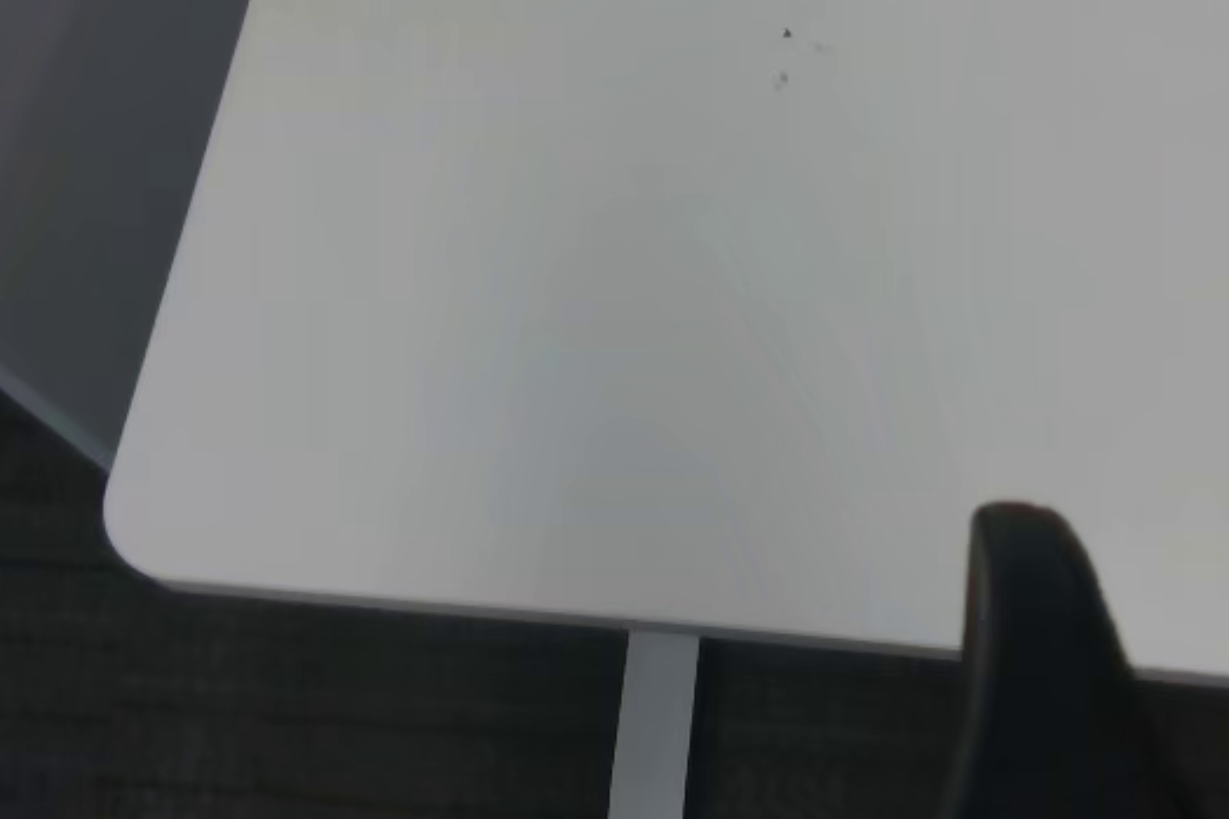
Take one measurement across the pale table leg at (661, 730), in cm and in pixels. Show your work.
True size ~ 7.2 cm
Edge pixels: (619, 726), (689, 734)
Size in pixels = sqrt((689 - 619)**2 + (734 - 726)**2) = 70 px
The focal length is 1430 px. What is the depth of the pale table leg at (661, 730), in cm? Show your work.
Distance from the camera = focal length * true size / size in pixels = 1430 * 7.2 / 70 = 147.1 cm
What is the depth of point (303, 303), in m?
0.55
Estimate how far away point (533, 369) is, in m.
0.53
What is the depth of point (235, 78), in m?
0.59
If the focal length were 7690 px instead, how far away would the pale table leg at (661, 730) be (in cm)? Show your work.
Distance from the camera = focal length * true size / size in pixels = 7690 * 7.2 / 70 = 791.0 cm
